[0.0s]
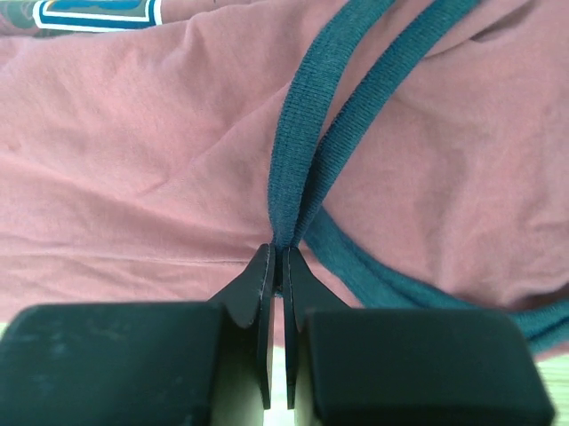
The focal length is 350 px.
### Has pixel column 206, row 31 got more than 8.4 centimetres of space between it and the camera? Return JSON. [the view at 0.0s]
{"value": true}

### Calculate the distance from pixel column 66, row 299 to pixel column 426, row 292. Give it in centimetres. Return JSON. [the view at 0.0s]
{"value_cm": 21.4}

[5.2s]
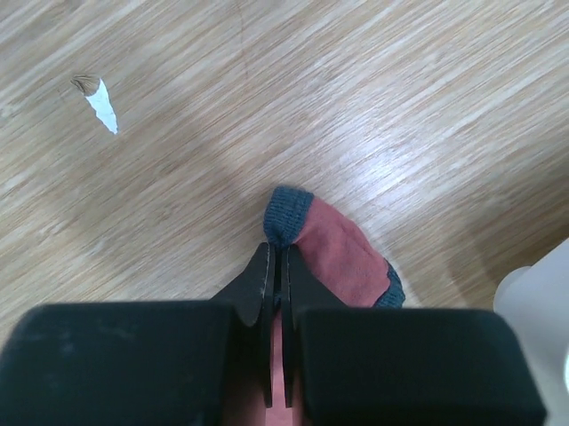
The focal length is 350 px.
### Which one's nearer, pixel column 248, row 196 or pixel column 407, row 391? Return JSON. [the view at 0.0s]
{"value": "pixel column 407, row 391"}

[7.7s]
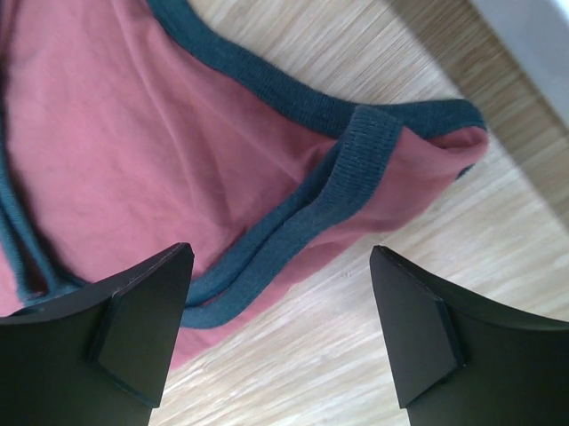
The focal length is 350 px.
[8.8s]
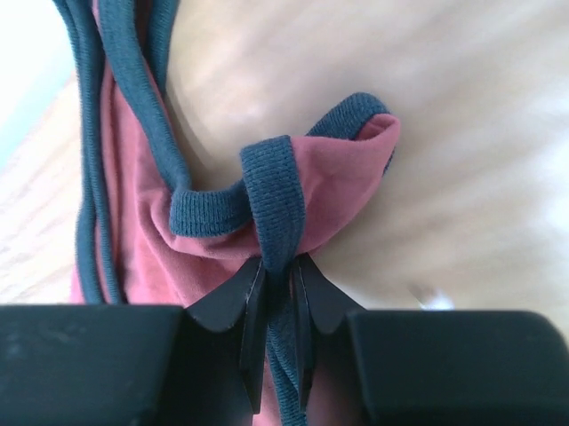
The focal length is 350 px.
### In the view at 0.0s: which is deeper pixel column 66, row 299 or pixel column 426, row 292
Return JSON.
{"value": "pixel column 66, row 299"}

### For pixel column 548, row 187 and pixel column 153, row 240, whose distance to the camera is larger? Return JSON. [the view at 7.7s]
{"value": "pixel column 153, row 240"}

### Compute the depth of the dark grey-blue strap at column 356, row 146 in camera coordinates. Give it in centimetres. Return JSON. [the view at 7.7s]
{"value_cm": 12.9}

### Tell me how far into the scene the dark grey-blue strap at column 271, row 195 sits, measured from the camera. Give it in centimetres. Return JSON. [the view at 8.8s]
{"value_cm": 10.9}

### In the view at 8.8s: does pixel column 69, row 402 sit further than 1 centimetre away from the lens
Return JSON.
{"value": true}

